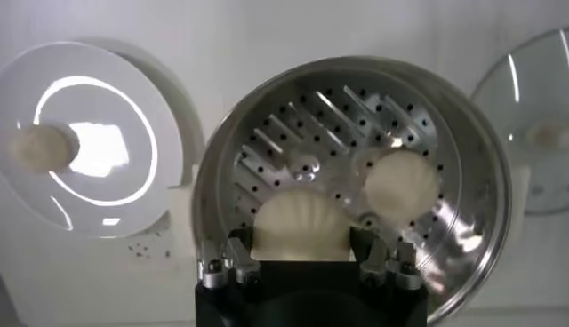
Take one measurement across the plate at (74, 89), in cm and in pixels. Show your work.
Actual size: about 31.9 cm
Opposite edges: (91, 46), (91, 236)
Size in pixels = 236 - 46 = 190 px
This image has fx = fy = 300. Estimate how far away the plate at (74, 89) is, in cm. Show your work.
Depth = focal length * actual size / size in pixels = 300 * 31.9 / 190 = 50.4 cm
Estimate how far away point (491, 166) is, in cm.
27.1
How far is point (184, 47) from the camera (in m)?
0.445
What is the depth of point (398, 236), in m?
0.356
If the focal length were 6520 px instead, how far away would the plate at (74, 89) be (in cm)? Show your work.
Depth = focal length * actual size / size in pixels = 6520 * 31.9 / 190 = 1094.7 cm
